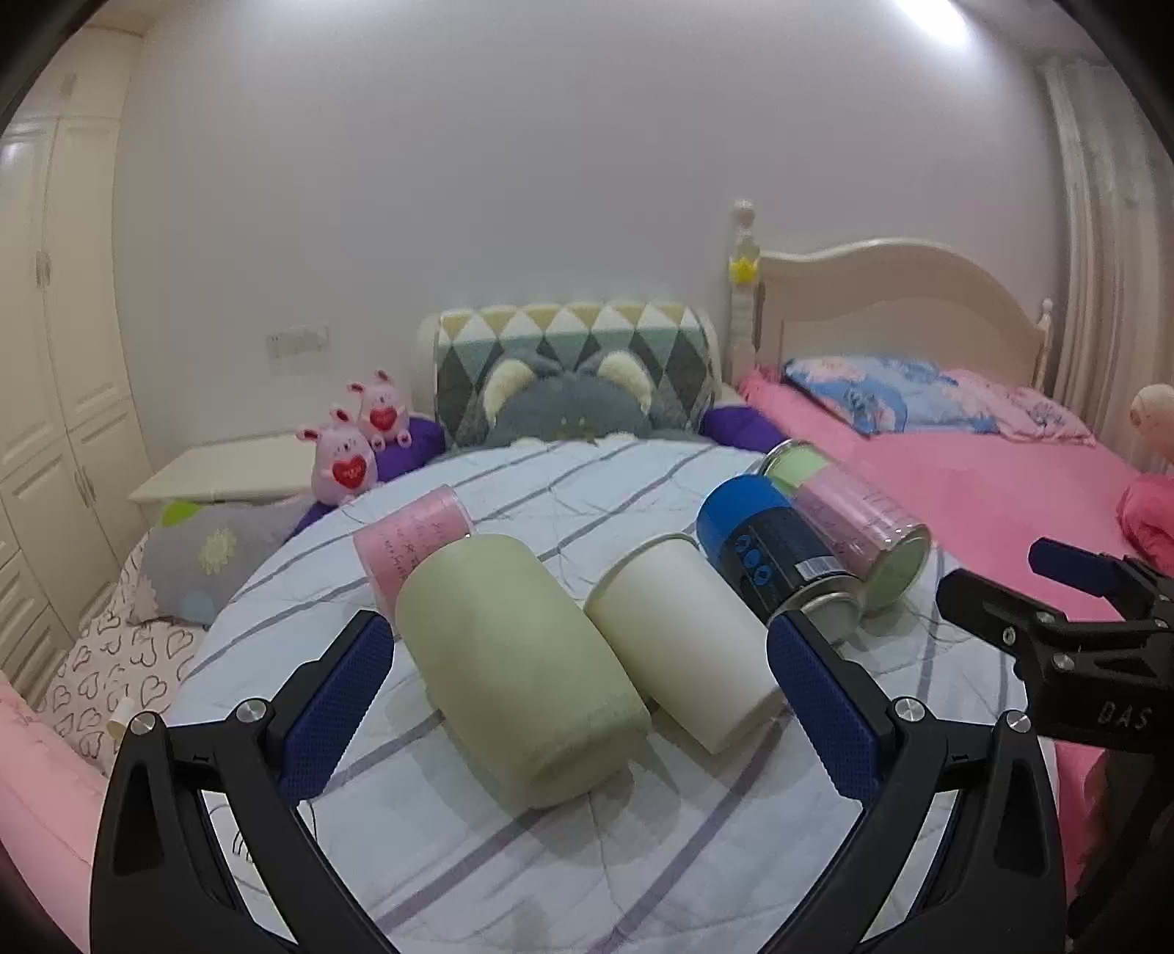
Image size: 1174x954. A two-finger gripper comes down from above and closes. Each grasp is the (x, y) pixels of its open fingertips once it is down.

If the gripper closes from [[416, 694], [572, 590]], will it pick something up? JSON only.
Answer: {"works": true}

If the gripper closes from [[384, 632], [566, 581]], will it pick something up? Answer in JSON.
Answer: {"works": true}

